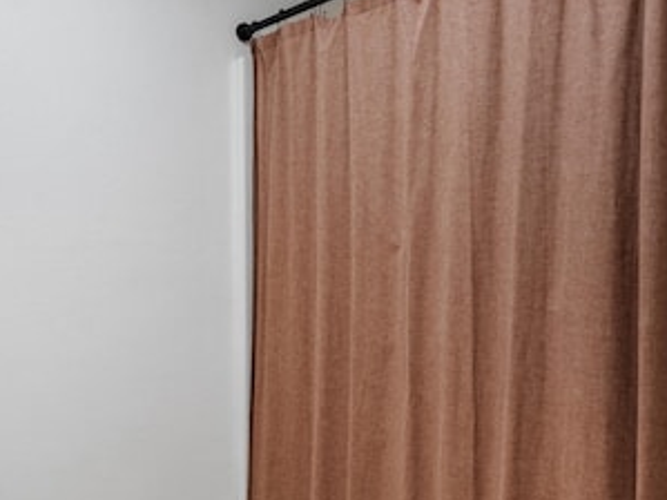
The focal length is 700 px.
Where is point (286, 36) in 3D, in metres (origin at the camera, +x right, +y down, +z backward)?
(-0.15, -0.63, -2.13)

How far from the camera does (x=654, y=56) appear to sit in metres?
1.40

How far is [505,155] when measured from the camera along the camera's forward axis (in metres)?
1.62

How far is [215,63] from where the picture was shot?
2.19 metres

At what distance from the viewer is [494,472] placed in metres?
1.62

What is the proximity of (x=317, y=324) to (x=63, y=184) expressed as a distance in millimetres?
806

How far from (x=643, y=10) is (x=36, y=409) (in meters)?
1.61

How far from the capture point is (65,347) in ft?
5.90

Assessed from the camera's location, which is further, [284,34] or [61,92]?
[284,34]

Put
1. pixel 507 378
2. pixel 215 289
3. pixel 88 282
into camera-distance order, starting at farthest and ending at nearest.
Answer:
pixel 215 289 → pixel 88 282 → pixel 507 378

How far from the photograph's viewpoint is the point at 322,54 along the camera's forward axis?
2.02m

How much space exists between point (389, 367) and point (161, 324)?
2.23 feet

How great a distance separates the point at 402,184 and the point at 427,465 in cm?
69

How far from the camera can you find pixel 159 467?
2012 millimetres

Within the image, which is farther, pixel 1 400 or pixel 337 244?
pixel 337 244

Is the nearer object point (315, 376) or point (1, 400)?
point (1, 400)

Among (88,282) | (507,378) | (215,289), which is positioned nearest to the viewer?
(507,378)

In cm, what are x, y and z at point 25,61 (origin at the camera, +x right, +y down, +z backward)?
(-80, -50, -173)

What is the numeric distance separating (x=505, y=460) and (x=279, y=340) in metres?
0.78

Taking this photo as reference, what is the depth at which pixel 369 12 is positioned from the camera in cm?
191

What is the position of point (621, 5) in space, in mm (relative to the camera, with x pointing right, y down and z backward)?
(517, -452, -1460)

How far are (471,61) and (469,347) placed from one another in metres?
0.64

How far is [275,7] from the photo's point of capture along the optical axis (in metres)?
2.36
